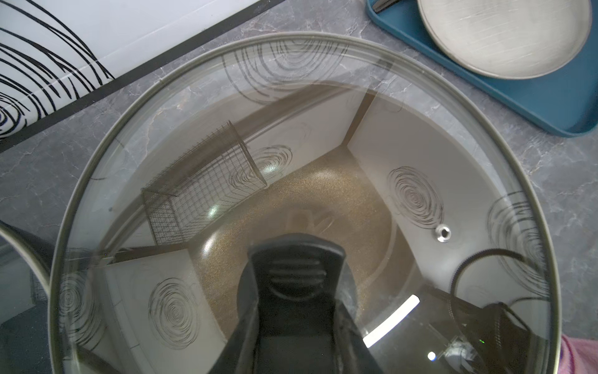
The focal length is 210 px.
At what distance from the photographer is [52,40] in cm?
23.5

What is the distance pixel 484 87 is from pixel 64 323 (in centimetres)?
42.4

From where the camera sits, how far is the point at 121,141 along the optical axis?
0.427ft

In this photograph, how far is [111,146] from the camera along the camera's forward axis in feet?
0.419

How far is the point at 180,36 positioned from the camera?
293mm

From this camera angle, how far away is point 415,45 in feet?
0.867

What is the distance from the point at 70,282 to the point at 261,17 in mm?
327

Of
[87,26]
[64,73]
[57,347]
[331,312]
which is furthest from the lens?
[64,73]

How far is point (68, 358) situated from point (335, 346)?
0.463 ft

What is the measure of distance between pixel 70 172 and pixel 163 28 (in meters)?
0.206

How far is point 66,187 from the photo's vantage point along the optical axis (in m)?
0.249

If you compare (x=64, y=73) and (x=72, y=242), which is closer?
(x=72, y=242)

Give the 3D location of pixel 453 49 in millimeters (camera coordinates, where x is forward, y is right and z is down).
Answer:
(250, 188, -157)

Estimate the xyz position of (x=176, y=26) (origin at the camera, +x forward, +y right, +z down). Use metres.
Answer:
(0.282, -0.164, -0.206)

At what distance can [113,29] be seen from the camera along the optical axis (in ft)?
0.828

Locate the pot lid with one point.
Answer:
(323, 129)

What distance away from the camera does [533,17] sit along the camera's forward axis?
0.261 meters

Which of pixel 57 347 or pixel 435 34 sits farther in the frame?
pixel 435 34
